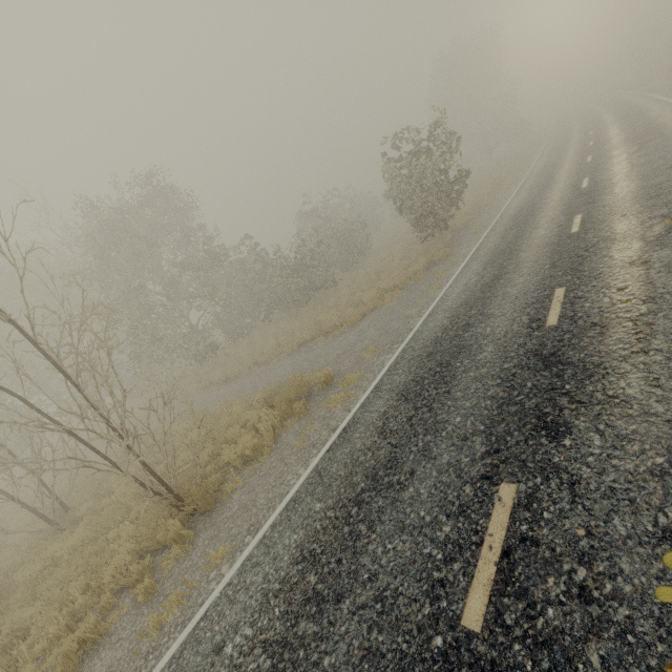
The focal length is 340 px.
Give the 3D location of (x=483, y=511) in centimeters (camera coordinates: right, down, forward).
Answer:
(162, 193, 369)

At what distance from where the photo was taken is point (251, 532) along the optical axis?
586cm

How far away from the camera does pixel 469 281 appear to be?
34.1ft

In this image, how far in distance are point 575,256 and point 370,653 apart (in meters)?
8.63

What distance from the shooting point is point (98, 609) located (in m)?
6.00

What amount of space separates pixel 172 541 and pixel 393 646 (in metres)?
5.27

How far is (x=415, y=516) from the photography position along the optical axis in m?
4.11

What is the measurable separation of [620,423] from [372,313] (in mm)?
10716

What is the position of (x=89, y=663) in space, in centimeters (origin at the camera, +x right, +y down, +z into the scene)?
(-384, 510, 523)

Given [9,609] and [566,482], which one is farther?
[9,609]

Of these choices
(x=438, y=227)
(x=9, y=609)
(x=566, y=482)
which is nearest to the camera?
(x=566, y=482)

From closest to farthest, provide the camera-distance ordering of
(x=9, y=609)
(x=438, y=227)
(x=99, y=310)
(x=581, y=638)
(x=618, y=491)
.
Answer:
(x=581, y=638), (x=618, y=491), (x=9, y=609), (x=438, y=227), (x=99, y=310)

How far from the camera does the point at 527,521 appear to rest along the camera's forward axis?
3.37 metres

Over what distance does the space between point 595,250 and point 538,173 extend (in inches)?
644

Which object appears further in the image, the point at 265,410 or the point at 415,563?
the point at 265,410

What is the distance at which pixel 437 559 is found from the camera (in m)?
3.52

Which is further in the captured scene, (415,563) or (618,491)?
(415,563)

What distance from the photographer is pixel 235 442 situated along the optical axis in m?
9.79

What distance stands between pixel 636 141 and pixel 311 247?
17.0 metres

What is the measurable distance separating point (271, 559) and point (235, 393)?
1081 cm

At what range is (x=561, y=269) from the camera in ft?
25.4

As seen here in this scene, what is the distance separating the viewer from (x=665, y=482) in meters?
3.05
